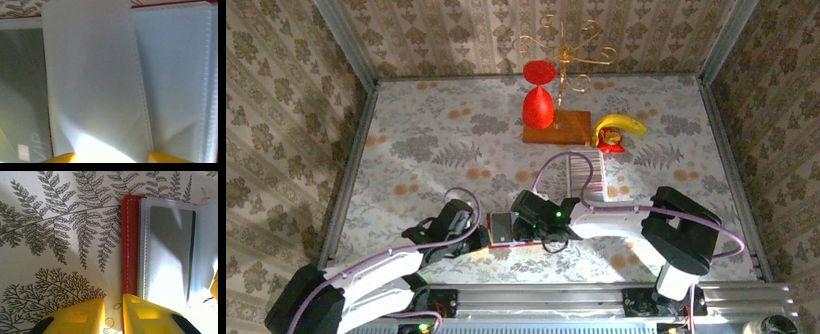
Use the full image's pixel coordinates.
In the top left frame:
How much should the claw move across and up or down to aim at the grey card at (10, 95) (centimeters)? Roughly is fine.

left: 6, up: 2

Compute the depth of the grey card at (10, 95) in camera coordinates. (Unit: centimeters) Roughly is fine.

11

